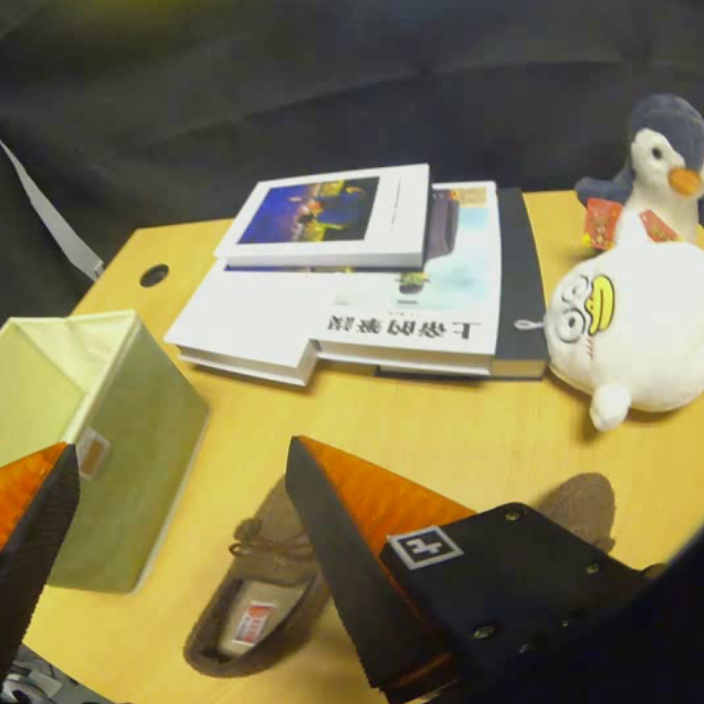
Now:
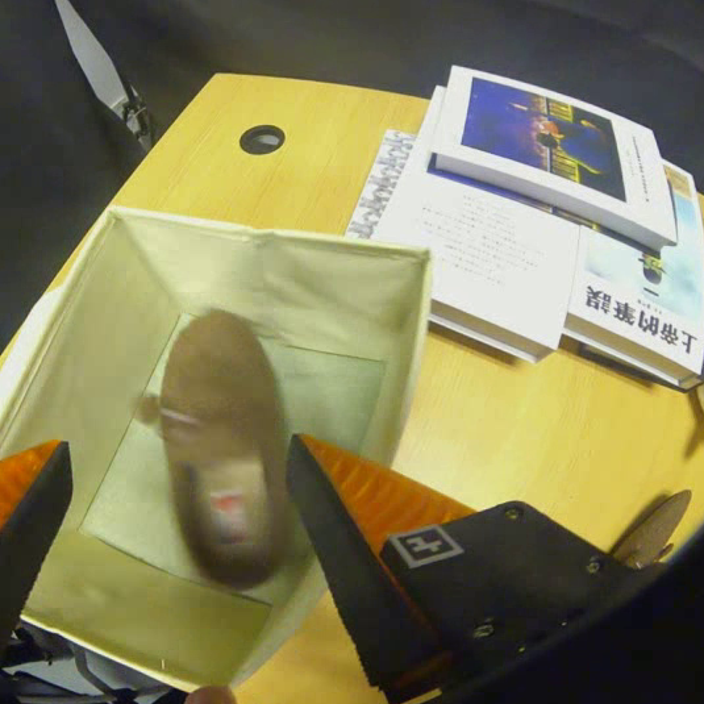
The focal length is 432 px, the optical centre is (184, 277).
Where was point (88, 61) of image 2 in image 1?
[59, 234]
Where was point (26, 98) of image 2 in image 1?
[6, 260]
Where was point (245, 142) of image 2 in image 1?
[143, 279]
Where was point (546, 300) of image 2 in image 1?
[291, 331]
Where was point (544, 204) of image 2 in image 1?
[303, 267]
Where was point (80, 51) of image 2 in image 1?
[51, 226]
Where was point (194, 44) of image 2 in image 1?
[118, 207]
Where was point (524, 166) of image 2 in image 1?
[280, 244]
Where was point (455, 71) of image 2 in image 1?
[259, 187]
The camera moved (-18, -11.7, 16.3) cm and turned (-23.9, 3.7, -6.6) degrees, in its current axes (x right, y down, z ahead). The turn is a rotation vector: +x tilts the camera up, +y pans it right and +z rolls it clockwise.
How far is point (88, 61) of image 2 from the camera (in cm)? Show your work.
Match in image 1: (59, 234)
Lens distortion: too large to triangulate
Estimated depth ≈ 79.9 cm
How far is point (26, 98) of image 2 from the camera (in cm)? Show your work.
Match in image 1: (6, 260)
Lens distortion: too large to triangulate
Estimated depth ≈ 70.0 cm
